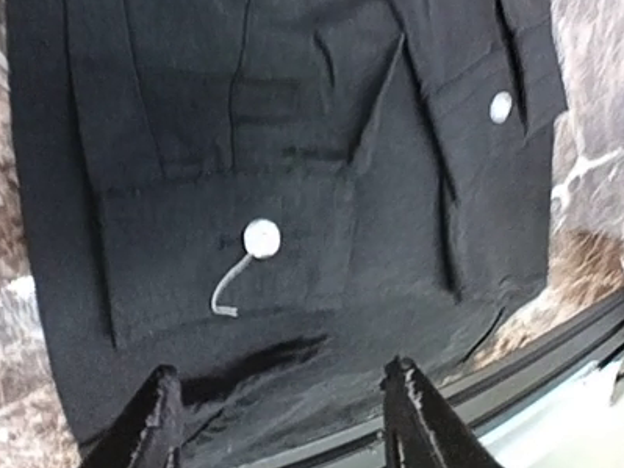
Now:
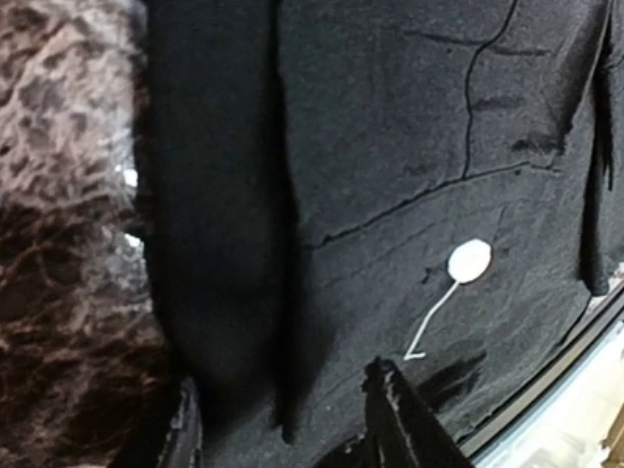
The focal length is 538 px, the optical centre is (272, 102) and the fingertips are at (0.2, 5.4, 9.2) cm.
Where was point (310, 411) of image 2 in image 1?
[126, 322]
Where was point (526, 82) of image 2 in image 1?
[298, 106]
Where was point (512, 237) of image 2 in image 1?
[299, 223]
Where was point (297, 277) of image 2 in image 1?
[98, 215]
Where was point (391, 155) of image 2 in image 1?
[161, 148]
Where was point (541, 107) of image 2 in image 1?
[317, 125]
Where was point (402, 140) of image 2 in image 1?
[169, 138]
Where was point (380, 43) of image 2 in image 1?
[139, 77]
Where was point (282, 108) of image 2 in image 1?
[77, 113]
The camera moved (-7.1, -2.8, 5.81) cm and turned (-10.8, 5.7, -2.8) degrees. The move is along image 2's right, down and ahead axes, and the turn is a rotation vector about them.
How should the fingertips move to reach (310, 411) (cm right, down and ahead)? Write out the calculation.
In image 1: (126, 322)
Lens distortion: too large to triangulate
Depth ≈ 10.3 cm
Right of the camera ≈ 0.8 cm
Down from the camera ≈ 6.7 cm
Offset = (right, down, depth) − fingertips = (0.8, 6.7, 10.3) − (0.2, 5.4, 9.2) = (0.6, 1.3, 1.1) cm
Between the fingers? maybe
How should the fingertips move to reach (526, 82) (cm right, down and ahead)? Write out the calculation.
In image 1: (298, 106)
Lens distortion: significant, but it mostly cancels in the depth
With the camera's turn undone = (298, 106) rotated by (10.8, -5.7, 2.8) degrees = (247, 3)
Disparity in x = 247 − 526 = -279 px
Pixels from centre = 247 − 272 = -25 px
Depth = (focal length × move right − pixels from centre × move ahead) / disparity = (538 × (-7.1) − (-25) × 5.81) / (-279) = (-3819.8 − (-145.25)) / (-279) = -3674.55 / (-279) = 13.2 cm
Right of the camera ≈ 6.7 cm
Down from the camera ≈ -0.5 cm
Offset = (right, down, depth) − fingertips = (6.7, -0.5, 13.2) − (0.2, 5.4, 9.2) = (6.5, -5.9, 4.0) cm
Between the fingers? no
